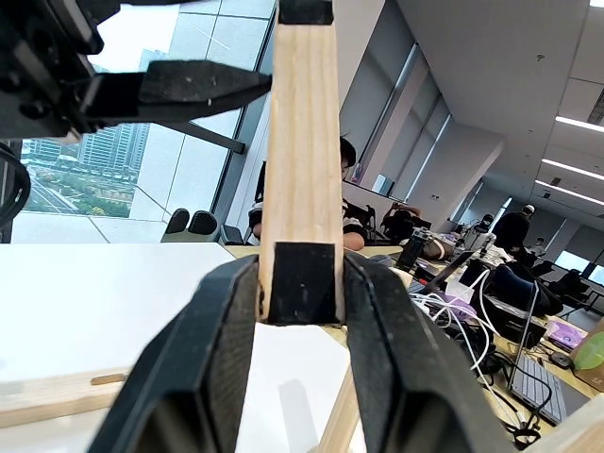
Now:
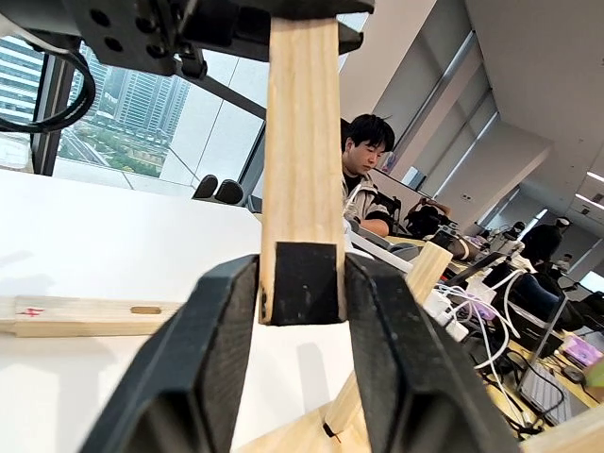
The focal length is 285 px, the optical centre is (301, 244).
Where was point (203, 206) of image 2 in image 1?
[173, 247]
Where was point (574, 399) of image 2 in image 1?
[565, 387]
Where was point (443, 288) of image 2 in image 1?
[420, 297]
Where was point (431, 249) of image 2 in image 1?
hidden
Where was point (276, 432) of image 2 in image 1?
out of view
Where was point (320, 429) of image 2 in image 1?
out of view
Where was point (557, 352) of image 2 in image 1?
[542, 339]
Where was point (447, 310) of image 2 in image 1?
hidden
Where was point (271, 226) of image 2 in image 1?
moved
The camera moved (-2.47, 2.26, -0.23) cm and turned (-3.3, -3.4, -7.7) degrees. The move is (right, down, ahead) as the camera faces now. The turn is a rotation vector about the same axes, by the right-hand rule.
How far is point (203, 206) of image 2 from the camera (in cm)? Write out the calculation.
Same point in image 1: (173, 247)
Lens distortion: small
Without the rotation = (173, 247) rotated by (3.3, 3.4, 7.7) degrees = (194, 215)
Shift in x = 194 - 203 = -9 px, too small to triangulate
Estimated depth ~ 65.7 cm
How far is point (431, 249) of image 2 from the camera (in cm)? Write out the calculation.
Same point in image 1: hidden, so can't triangulate
Estimated depth ~ 27.6 cm
